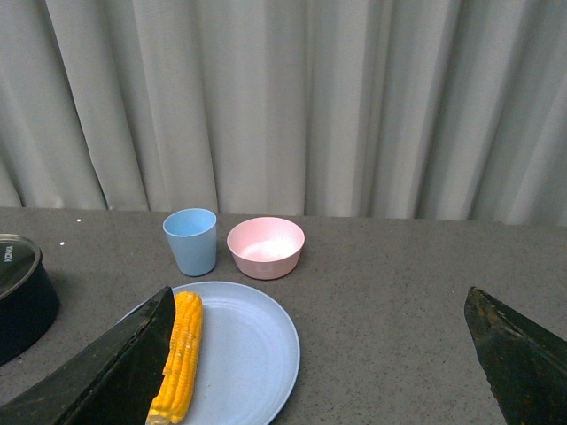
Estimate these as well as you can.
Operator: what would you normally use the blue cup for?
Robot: drinking from
Operator: I need to know which is nearer the camera, the surface at (418, 52) or the corn @ (181, 353).
Robot: Comparing the surface at (418, 52) with the corn @ (181, 353), the nearer to the camera is the corn @ (181, 353).
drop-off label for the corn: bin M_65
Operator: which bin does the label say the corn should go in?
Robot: the label says it should go in bin M_65.
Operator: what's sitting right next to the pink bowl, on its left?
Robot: a light blue cup
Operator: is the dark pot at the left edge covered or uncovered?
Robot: covered with a lid
Operator: Give the 3D distance separating the corn @ (181, 353) and the plate @ (256, 353). (Unit: m)
Robot: Measured point to point, the corn @ (181, 353) and the plate @ (256, 353) are 0.090 meters apart.
